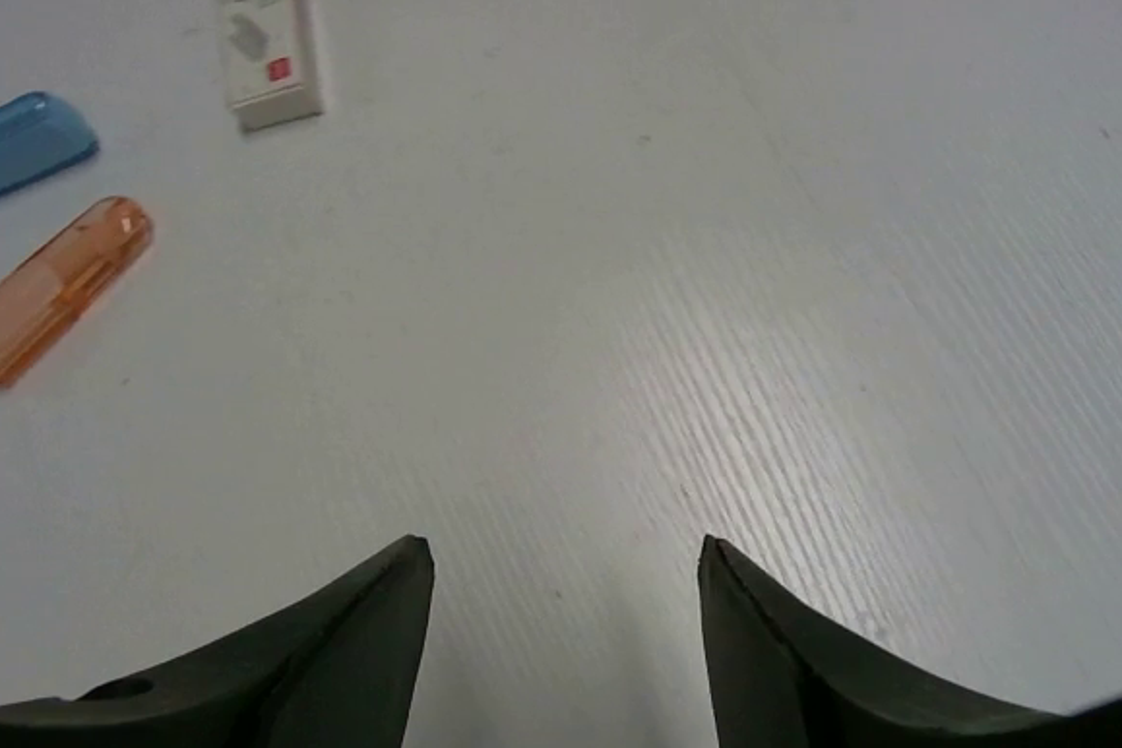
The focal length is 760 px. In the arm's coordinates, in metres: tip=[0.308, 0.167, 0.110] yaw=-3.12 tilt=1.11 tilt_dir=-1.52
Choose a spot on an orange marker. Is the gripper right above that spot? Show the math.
Orange marker: pixel (28, 311)
Spot straight below the gripper: (593, 592)
Gap right in the picture ≈ -0.203 m
Gap up in the picture ≈ 0.097 m
Picture right, in the arm's axes = (cos(yaw), sin(yaw)) = (cos(-3.12), sin(-3.12)) = (-1.000, -0.022)
Picture up, in the arm's axes = (-sin(yaw), cos(yaw)) = (0.022, -1.000)
Move = gap right × picture right + gap up × picture up = -0.203 × (-1.000, -0.022) + 0.097 × (0.022, -1.000) = (0.205, -0.093) m
Goal = tip + move = (0.308, 0.167) + (0.205, -0.093) = (0.513, 0.074) m
Length of the move = √(0.205² + (-0.093)²) = 0.225 m
Lined up (within 0.02 m)? 0.225 ≥ 0.02, so no
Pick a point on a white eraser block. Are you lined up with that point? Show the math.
White eraser block: pixel (266, 30)
Spot straight below the gripper: (593, 592)
Gap right in the picture ≈ -0.122 m
Gap up in the picture ≈ 0.203 m
Picture right, in the arm's axes = (cos(yaw), sin(yaw)) = (cos(-3.12), sin(-3.12)) = (-1.000, -0.022)
Picture up, in the arm's axes = (-sin(yaw), cos(yaw)) = (0.022, -1.000)
Move = gap right × picture right + gap up × picture up = -0.122 × (-1.000, -0.022) + 0.203 × (0.022, -1.000) = (0.126, -0.200) m
Goal = tip + move = (0.308, 0.167) + (0.126, -0.200) = (0.434, -0.033) m
Length of the move = √(0.126² + (-0.200)²) = 0.236 m
Lined up (within 0.02 m)? 0.236 ≥ 0.02, so no
